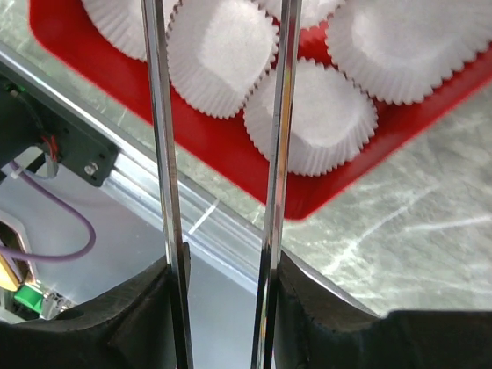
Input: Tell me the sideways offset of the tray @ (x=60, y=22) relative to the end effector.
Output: 10.2 centimeters to the left, roughly.
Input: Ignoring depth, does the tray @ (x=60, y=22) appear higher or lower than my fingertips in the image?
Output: The tray @ (x=60, y=22) is higher in the image.
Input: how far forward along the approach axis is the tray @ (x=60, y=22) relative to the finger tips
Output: About 13.2 centimeters, forward only.
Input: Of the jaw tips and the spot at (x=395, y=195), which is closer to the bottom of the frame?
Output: The jaw tips are closer to the bottom edge than the spot at (x=395, y=195).
